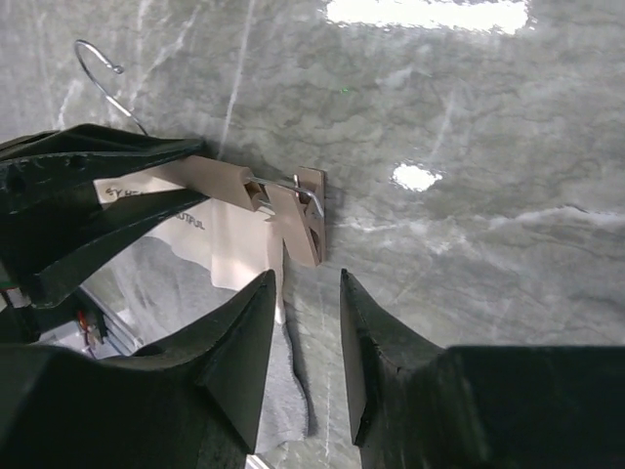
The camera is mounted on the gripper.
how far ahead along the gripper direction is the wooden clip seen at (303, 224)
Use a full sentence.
Depth-wise, along the approach, the wooden clip seen at (303, 224) lies in front of the fingers by 5.2 centimetres.
